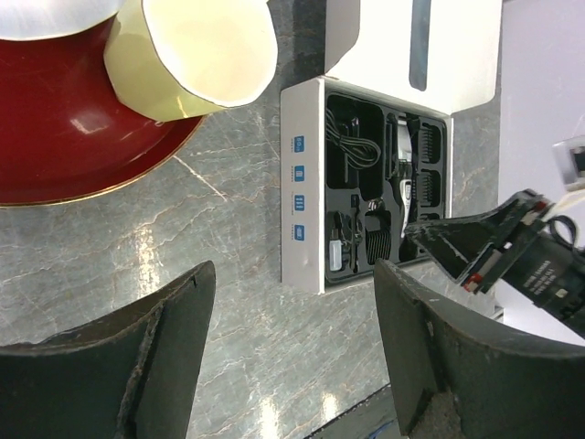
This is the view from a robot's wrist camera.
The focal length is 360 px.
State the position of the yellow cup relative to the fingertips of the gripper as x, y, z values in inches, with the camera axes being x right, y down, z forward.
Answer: -1.7, -5.0, 2.6
